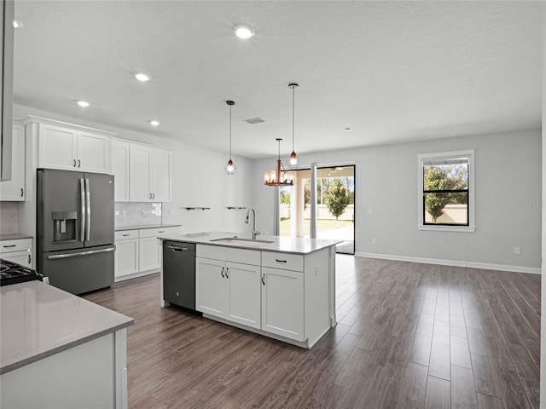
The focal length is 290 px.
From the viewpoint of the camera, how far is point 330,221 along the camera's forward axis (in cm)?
827

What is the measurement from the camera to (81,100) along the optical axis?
375 cm

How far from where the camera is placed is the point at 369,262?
20.7 feet

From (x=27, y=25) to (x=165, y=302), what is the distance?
9.82ft

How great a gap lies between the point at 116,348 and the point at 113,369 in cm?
8

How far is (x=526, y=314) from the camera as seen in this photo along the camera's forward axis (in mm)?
3312

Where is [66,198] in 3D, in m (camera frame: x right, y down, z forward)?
(-2.74, -0.08, 3.85)

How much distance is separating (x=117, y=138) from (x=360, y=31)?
4132 mm

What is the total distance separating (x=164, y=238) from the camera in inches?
140

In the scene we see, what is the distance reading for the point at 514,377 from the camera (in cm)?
215

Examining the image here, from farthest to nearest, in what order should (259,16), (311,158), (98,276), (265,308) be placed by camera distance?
(311,158) → (98,276) → (265,308) → (259,16)

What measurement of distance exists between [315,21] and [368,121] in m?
2.85

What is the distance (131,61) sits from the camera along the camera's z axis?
275 centimetres

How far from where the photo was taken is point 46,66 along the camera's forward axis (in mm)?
2859

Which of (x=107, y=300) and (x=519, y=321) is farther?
(x=107, y=300)

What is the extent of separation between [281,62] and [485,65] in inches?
78.4

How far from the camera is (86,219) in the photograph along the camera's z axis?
4.01m

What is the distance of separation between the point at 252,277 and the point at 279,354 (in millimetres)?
712

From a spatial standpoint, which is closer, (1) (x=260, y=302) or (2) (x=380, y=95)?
(1) (x=260, y=302)

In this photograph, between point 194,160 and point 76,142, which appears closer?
point 76,142

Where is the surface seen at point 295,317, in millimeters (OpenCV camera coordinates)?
(200, 1001, 2568)

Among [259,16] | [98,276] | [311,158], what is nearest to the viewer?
[259,16]

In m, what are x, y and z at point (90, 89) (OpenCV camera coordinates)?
(-2.15, -1.35, 3.41)
